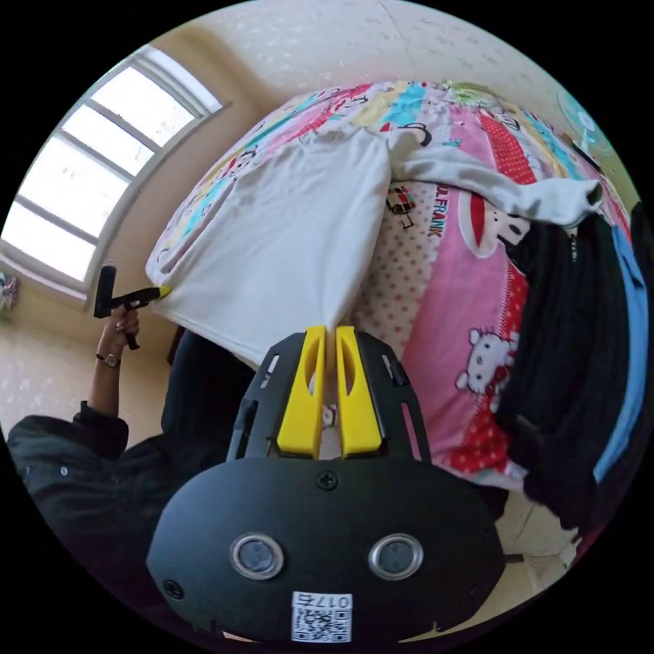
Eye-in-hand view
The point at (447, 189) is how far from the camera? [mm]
Around 246 mm.
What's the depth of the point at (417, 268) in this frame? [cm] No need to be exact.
Around 24 cm.
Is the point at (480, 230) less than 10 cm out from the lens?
No.
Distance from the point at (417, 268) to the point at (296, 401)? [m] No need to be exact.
Around 0.25 m.
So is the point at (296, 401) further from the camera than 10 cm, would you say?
No.
